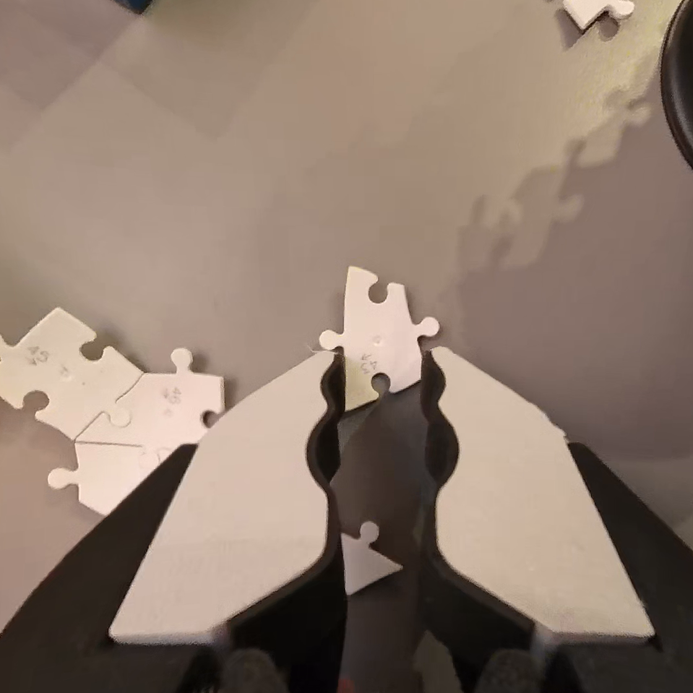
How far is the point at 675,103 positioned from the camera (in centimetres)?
14.9

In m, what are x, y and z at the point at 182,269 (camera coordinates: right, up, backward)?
(-0.047, 0.020, -0.154)

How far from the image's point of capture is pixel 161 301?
0.153 metres

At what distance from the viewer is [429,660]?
0.435ft

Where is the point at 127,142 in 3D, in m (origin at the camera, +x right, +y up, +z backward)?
(-0.063, 0.058, -0.160)

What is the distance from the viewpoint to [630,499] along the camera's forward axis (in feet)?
0.246

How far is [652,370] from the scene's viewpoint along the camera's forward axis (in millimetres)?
142

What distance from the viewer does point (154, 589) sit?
0.066 metres

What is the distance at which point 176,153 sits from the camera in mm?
159

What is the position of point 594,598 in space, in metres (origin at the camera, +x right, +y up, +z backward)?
(0.033, -0.034, -0.060)

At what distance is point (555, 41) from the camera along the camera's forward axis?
15.8 cm

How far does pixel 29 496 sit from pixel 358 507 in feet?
0.308

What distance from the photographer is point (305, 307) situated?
0.150 m
